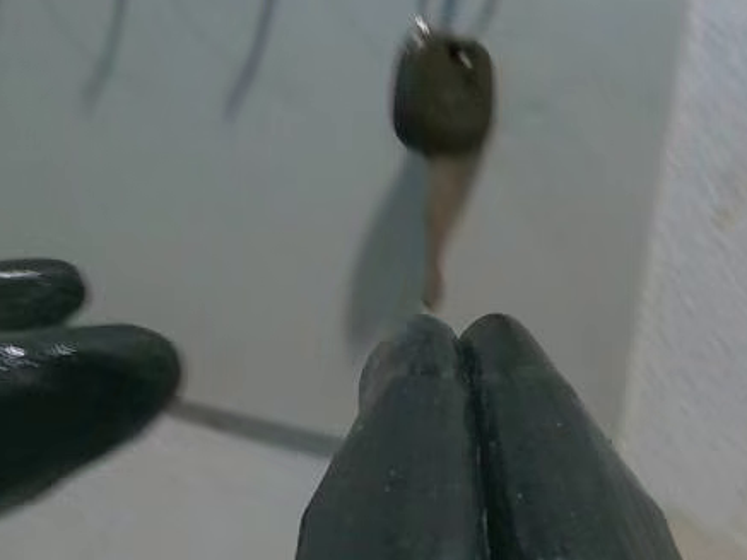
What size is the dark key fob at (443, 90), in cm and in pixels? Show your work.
Real span ≈ 3.1 cm
Edges: (443, 35), (443, 156)
Span in the image = 156 - 35 = 121 px
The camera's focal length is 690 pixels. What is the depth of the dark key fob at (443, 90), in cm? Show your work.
Depth = focal length * real span / span in the image = 690 * 3.1 / 121 = 17.7 cm
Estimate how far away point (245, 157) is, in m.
0.23
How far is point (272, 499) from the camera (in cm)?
25.9
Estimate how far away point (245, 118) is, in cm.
22.5
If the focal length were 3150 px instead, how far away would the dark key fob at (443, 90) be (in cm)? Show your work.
Depth = focal length * real span / span in the image = 3150 * 3.1 / 121 = 80.7 cm
